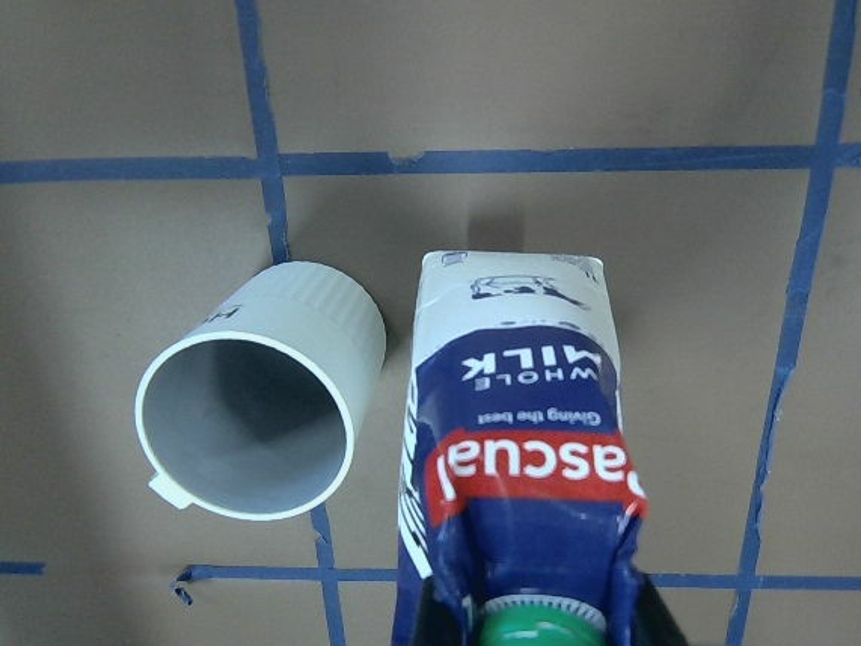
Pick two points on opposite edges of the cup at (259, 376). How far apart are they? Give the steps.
Real span ≈ 11.7 cm
Opposite edges: (217, 512), (296, 261)
Apparent span = √((296 - 217)² + (512 - 261)²) = 263 px
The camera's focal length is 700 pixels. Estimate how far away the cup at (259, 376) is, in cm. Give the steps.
Depth = focal length · real span / apparent span = 700 · 11.7 / 263 = 31.1 cm
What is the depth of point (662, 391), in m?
0.36
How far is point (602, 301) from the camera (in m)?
0.23
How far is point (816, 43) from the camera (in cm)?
28.5
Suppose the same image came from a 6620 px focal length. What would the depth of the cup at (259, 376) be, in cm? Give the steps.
Depth = focal length · real span / apparent span = 6620 · 11.7 / 263 = 294.5 cm
